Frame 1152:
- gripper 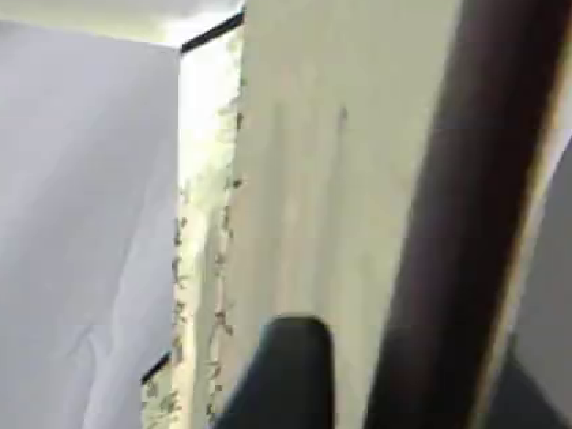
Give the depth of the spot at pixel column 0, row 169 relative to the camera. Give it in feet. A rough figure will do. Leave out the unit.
5
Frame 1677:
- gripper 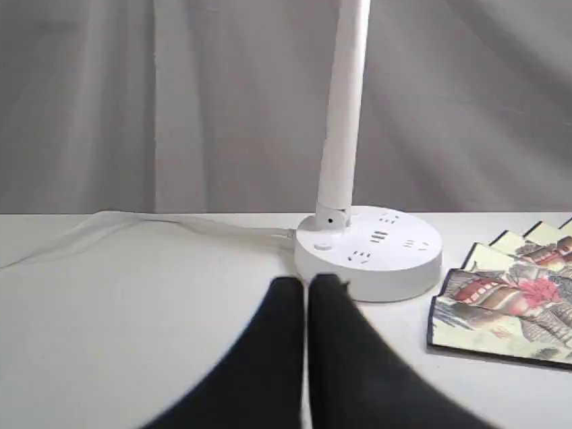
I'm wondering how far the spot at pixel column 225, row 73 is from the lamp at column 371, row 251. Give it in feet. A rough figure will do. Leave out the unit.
3
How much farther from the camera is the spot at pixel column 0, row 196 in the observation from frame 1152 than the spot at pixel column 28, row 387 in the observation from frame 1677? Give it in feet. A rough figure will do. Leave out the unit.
3
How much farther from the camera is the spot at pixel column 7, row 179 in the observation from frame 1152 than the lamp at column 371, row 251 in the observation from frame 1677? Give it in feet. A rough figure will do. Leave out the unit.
3
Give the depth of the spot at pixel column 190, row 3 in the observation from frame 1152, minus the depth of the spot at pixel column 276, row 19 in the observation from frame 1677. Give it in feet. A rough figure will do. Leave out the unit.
-3
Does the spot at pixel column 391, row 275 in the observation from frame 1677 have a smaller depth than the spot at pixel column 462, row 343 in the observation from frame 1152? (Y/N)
N.
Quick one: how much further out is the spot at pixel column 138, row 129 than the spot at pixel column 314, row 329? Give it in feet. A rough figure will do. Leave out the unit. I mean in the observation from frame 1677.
4
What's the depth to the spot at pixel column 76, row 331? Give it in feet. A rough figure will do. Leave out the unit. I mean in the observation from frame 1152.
5
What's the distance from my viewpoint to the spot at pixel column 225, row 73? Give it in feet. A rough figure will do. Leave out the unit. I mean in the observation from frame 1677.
5
